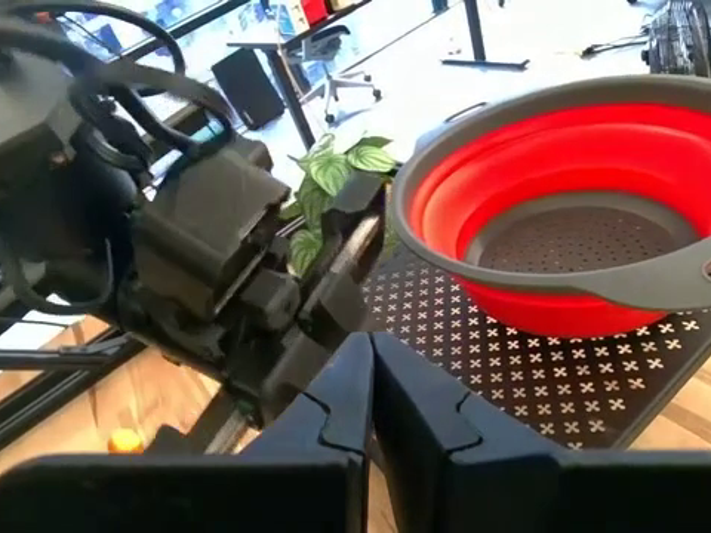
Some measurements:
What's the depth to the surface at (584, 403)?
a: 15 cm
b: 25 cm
b
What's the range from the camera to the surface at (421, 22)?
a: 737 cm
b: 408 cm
b
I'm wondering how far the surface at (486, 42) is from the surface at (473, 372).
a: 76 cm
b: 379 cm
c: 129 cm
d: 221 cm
b
